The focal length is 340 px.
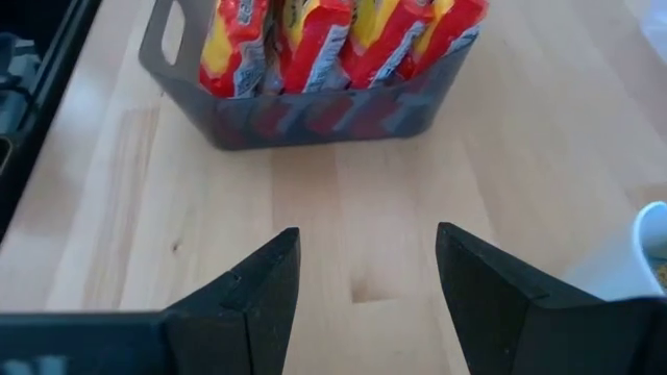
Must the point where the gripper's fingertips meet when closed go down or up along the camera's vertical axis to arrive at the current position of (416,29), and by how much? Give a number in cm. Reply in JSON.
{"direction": "up", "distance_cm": 10.3}

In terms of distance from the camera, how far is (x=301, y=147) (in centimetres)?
24.5

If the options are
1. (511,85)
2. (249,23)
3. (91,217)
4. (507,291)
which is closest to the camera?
(507,291)

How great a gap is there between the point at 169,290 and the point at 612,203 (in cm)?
27.4

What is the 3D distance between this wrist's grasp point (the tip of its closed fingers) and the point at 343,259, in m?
0.09

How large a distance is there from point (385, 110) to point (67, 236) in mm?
221

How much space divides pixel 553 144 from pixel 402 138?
105mm

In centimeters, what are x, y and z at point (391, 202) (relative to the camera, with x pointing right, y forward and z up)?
(3.7, 21.7, -0.9)

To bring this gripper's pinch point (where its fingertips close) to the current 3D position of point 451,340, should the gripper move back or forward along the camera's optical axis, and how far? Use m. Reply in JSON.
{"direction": "forward", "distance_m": 0.064}

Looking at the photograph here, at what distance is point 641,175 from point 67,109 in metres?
0.44

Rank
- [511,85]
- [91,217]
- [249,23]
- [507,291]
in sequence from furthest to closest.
[511,85] → [91,217] → [249,23] → [507,291]

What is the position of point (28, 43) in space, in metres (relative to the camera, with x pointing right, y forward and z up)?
(-0.295, 0.324, 0.140)

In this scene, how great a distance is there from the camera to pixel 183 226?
21.6 centimetres

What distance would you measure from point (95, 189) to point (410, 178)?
219mm

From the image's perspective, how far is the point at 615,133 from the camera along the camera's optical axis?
237 millimetres

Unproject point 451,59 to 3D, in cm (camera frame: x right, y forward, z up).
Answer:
(6.6, 19.1, 7.3)

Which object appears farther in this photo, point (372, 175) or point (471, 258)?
point (372, 175)

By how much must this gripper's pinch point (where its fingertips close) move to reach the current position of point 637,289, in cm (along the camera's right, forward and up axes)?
(10.1, 1.4, -1.8)

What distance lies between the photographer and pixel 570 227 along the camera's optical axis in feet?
0.66

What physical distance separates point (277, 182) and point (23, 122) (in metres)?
0.22

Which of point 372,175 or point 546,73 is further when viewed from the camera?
point 546,73

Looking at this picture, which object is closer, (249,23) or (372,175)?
(249,23)

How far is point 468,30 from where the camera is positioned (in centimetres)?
17.8

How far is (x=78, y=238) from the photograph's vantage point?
0.22m

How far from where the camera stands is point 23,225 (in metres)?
0.23

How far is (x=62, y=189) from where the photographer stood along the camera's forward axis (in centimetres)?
23.9

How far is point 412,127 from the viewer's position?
0.773 ft
